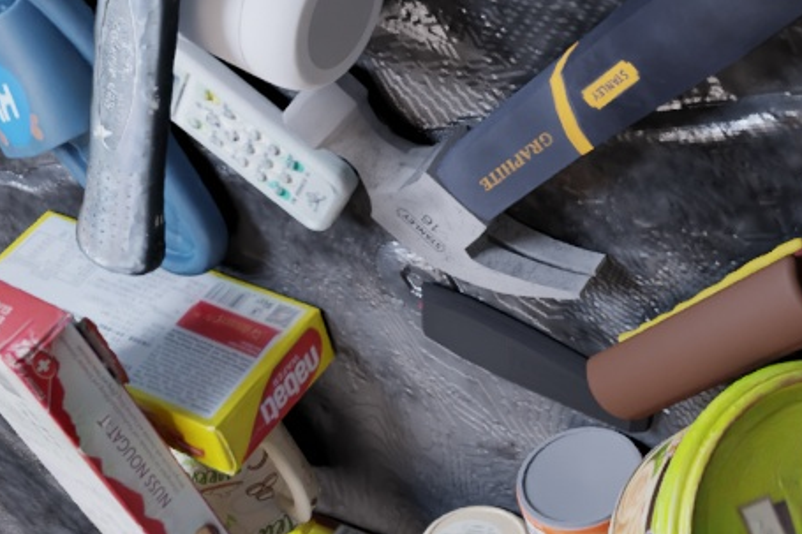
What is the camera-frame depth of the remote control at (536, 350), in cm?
76.3
